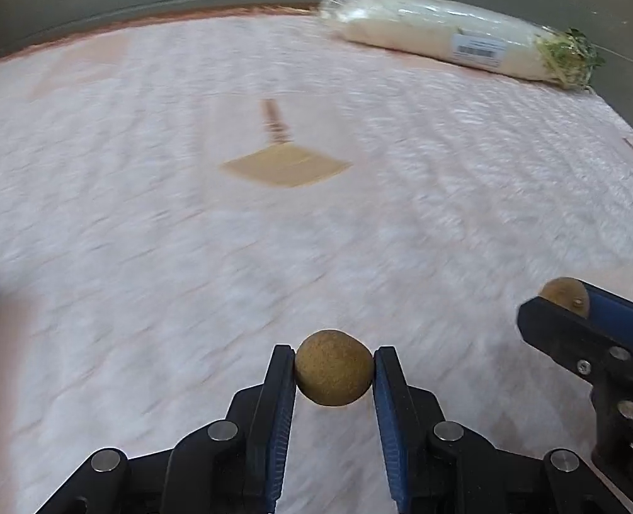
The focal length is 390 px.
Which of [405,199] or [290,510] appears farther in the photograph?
[405,199]

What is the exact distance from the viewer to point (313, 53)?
34.9 cm

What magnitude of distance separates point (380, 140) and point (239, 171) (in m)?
0.101

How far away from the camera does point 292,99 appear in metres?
0.287

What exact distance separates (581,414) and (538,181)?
6.89 inches

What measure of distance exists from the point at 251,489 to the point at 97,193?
0.209m

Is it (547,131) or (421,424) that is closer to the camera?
(421,424)

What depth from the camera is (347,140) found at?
257mm

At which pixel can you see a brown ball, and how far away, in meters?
[333, 367], 0.110 meters

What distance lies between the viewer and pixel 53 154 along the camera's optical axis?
235 mm

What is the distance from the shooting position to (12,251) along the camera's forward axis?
0.179 m

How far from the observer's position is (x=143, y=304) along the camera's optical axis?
6.62 inches

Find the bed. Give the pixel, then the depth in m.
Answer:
(400, 208), 0.219 m

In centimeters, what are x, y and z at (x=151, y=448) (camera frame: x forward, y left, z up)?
(12.8, 6.5, -7.4)

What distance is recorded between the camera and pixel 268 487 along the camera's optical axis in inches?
2.67

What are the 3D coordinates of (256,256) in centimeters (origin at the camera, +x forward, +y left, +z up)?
(19.0, 3.0, 0.0)

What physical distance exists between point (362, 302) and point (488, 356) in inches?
2.57

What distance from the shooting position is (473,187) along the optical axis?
0.780 feet

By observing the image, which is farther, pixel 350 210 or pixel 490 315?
pixel 350 210
